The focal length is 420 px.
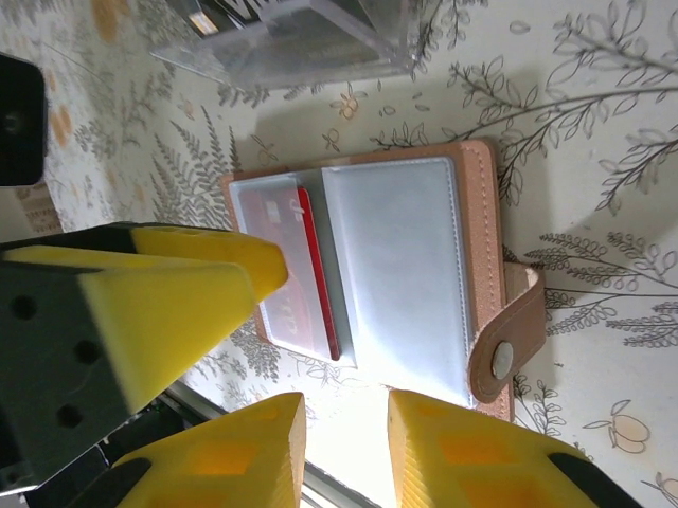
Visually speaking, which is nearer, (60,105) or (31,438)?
(31,438)

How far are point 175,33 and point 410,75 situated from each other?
0.161 metres

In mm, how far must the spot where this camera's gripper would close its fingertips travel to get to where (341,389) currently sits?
140

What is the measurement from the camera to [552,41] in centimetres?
11.0

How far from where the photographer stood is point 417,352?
164mm

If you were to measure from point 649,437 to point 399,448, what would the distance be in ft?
0.317

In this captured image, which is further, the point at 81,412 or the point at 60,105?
the point at 60,105

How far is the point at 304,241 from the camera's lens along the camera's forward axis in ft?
0.623

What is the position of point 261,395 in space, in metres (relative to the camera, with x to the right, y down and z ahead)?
(-0.059, 0.103, 0.301)

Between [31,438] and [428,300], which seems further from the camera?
[428,300]

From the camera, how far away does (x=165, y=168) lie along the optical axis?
293 mm

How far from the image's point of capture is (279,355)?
0.867ft

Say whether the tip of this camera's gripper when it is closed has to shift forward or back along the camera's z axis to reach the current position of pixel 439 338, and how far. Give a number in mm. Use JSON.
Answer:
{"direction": "forward", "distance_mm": 62}

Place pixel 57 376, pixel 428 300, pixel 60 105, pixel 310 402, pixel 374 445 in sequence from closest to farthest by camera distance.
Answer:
pixel 57 376
pixel 428 300
pixel 374 445
pixel 310 402
pixel 60 105

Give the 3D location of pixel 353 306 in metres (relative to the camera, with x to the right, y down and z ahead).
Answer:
(0.005, 0.023, 0.182)

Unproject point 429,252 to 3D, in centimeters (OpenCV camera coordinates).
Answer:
(3.1, 0.0, 14.7)

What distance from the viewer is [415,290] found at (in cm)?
15.6

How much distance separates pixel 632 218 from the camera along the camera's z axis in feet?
0.360

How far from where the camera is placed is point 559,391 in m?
0.140

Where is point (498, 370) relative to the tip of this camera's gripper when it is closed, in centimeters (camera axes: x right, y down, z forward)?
(3.9, -0.5, 1.3)

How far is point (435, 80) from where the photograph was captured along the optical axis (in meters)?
0.136

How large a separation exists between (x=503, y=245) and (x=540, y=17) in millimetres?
66

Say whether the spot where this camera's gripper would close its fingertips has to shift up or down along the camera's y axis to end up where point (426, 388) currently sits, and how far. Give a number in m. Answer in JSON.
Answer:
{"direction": "down", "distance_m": 0.019}

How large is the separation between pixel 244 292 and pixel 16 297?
0.172ft

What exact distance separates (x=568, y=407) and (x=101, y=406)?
0.142 m

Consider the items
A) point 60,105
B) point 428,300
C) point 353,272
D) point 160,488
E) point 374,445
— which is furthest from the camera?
point 60,105
